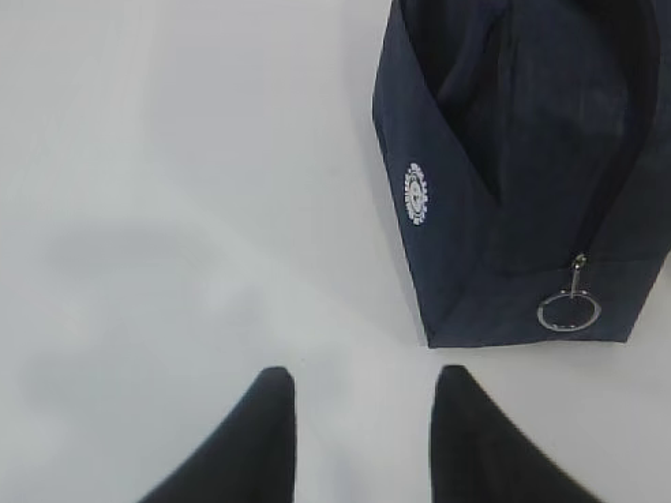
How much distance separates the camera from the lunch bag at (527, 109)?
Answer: 10.1 inches
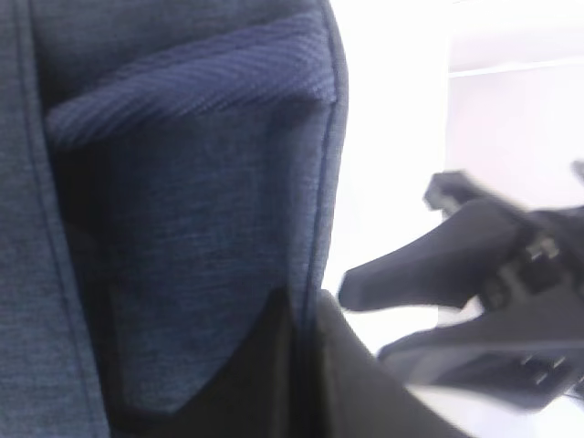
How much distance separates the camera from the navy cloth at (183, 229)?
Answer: 4.5 inches
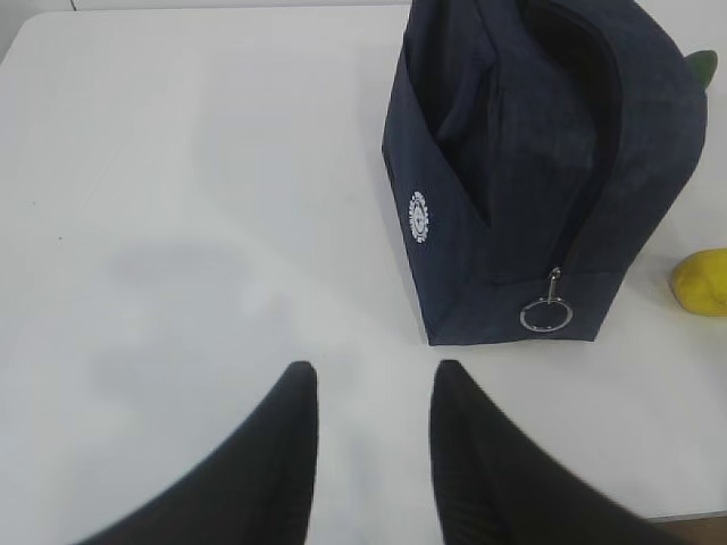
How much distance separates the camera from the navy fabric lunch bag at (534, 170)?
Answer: 10.4 inches
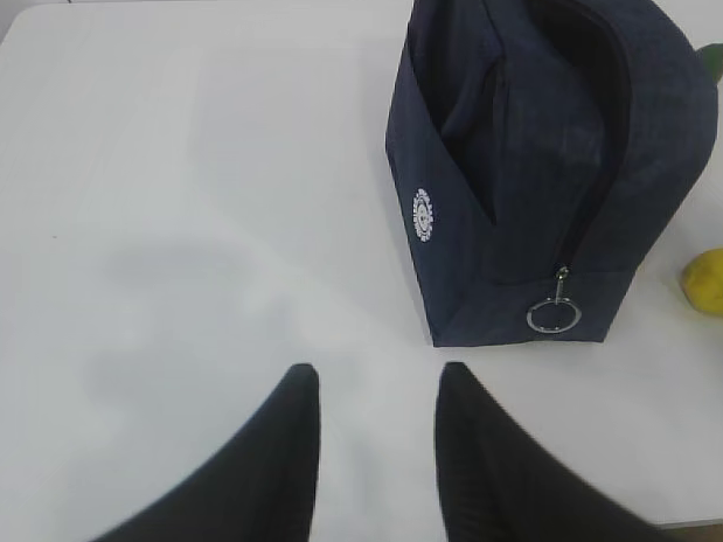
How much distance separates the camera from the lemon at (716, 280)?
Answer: 14.9 inches
